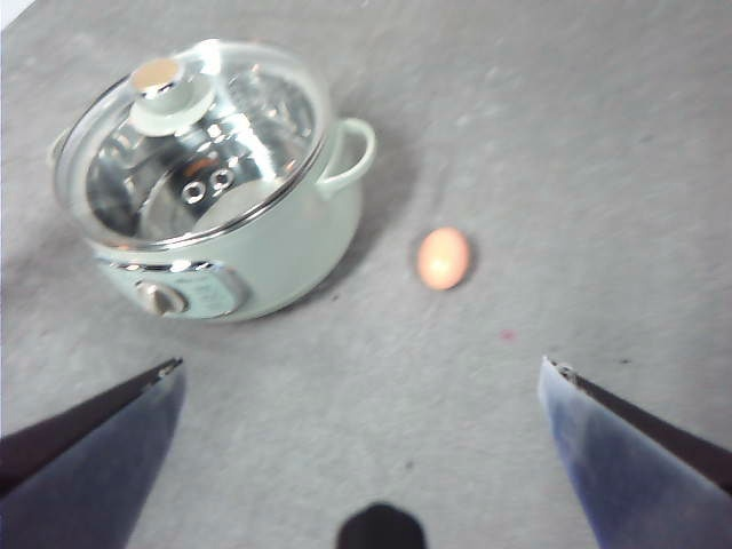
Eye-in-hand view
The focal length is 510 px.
If you set the egg next to the pot at (212, 170) on a table, which would be smaller? Return JSON.
=> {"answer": "egg"}
Which way, left or right, should the lid be dragged across the image to reach the egg? Return JSON.
=> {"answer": "right"}
In this wrist-camera shot, is the pot at (212, 170) to the right or the left of the egg? Return JSON.
=> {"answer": "left"}
quick one: in the image, would the lid go down or up to get to the egg? Return JSON.
=> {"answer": "down"}
To head to the egg, should the pot at (212, 170) move down or up in the image? Return JSON.
=> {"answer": "down"}
